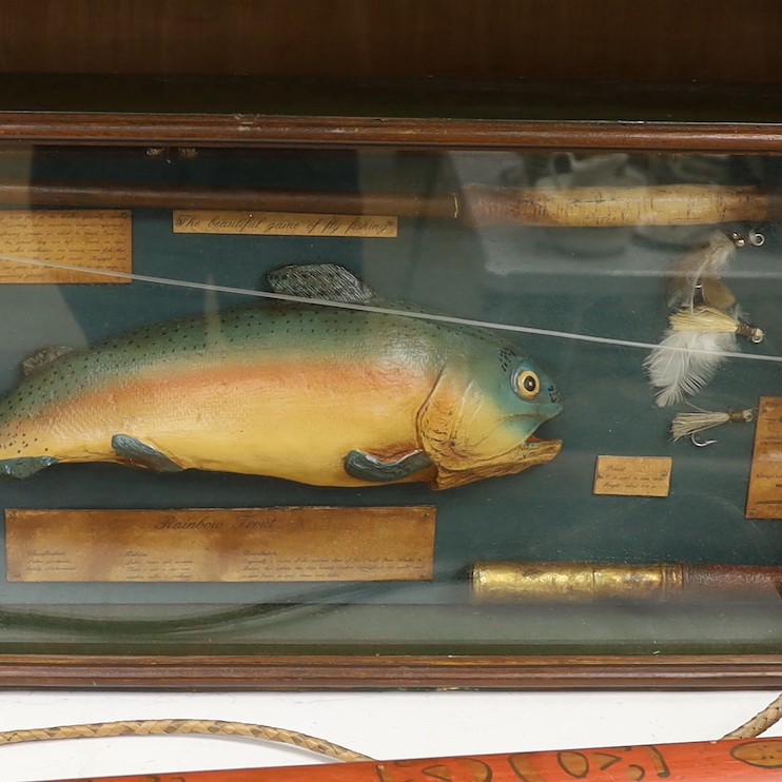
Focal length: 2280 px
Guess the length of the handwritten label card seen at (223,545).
22.7 cm
